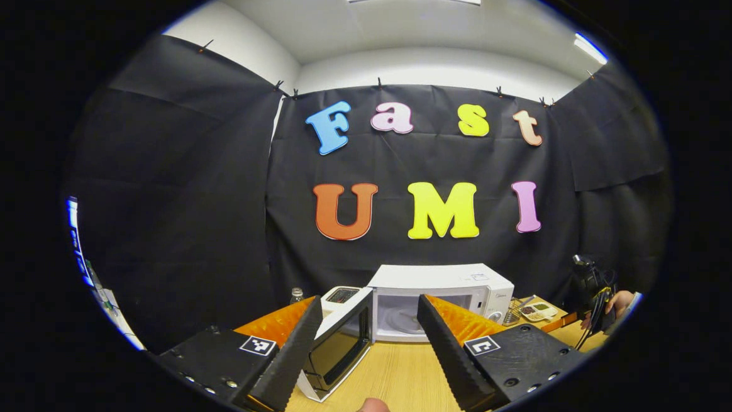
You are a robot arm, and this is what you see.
How far is the spot at (517, 85) from where the picture was taken?
approximately 117.6 cm
Tell me the distance from the camera to the spot at (373, 280).
approximately 52.5 cm
Out of the spot at (398, 341) and the spot at (440, 102), which one is the farther away?
the spot at (440, 102)
Is the spot at (476, 195) nearer the camera than the spot at (446, 65) is?
yes
Tell me how far into the scene the spot at (276, 72) sits, measured from the camera.
approximately 139.5 cm
The spot at (446, 65) and the spot at (398, 341): distance?
approximately 237.5 cm
